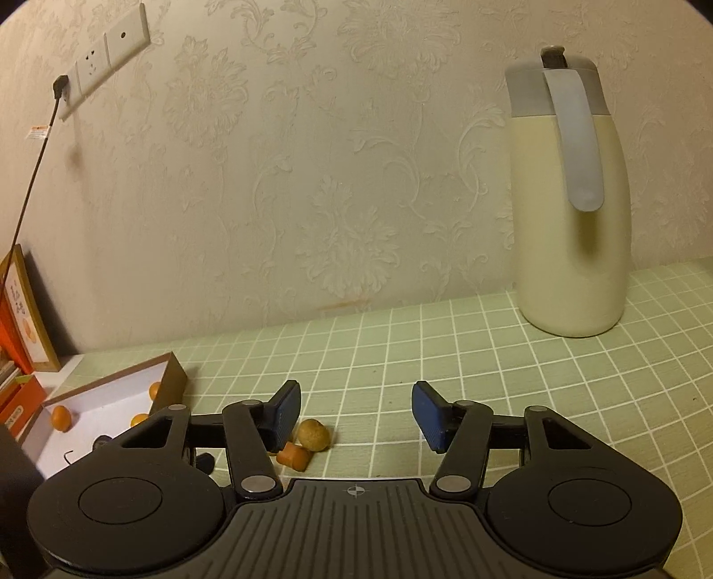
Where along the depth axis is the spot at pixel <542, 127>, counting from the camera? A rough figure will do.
22cm.
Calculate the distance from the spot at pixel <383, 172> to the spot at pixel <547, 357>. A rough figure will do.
28cm.
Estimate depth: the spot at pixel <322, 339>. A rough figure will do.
42cm.
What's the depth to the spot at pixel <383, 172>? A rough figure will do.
38cm.
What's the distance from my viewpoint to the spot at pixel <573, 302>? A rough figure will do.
27cm.
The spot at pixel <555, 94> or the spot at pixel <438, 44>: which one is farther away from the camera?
The spot at pixel <438, 44>.
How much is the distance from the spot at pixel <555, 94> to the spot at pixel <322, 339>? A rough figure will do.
36cm.
